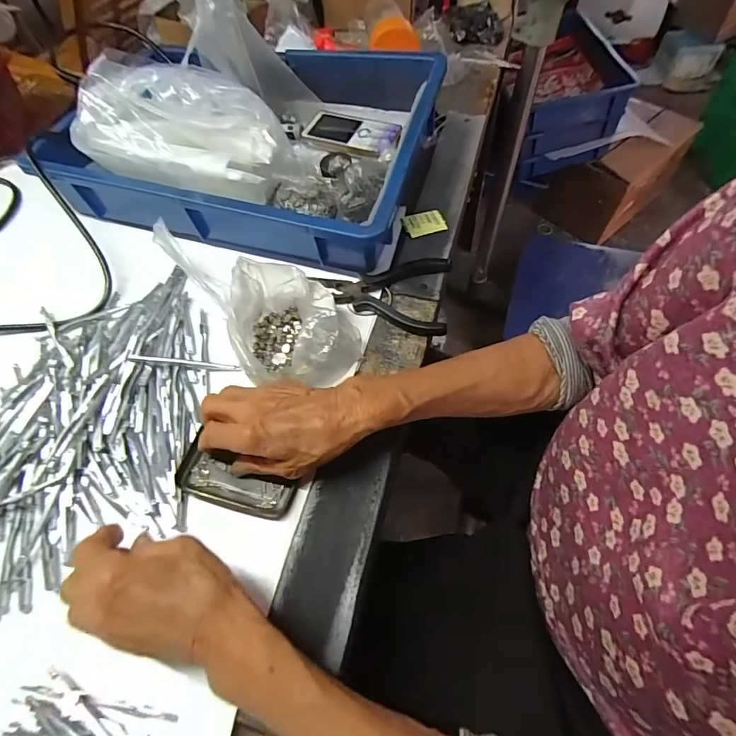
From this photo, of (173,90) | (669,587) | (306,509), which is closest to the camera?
(669,587)

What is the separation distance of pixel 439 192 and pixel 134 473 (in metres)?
0.447

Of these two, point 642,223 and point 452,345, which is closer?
point 452,345

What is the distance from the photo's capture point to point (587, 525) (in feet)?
0.963

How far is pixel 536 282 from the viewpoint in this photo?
49.20 inches

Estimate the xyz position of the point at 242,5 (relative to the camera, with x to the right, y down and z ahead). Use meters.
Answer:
(-0.230, -0.664, 0.775)

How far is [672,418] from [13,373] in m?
0.551

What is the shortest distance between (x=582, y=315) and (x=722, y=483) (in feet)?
0.491

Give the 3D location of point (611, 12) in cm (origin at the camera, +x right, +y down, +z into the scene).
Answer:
(107.3, -156.5, 186.5)

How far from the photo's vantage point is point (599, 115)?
107.9 centimetres

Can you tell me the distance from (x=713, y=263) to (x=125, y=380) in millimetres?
447

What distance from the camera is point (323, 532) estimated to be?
1.012 feet

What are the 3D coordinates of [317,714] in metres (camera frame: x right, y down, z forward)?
(-0.025, 0.170, 0.208)

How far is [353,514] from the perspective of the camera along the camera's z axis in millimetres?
314

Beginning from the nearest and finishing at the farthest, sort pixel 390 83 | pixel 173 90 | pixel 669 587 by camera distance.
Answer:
pixel 669 587, pixel 173 90, pixel 390 83

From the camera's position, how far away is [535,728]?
0.304 meters

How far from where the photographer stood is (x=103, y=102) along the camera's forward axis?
414 millimetres

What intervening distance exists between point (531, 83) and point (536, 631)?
0.825 m

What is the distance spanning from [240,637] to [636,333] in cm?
30.4

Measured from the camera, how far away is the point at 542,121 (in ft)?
3.507

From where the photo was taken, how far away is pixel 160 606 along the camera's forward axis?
0.750 feet
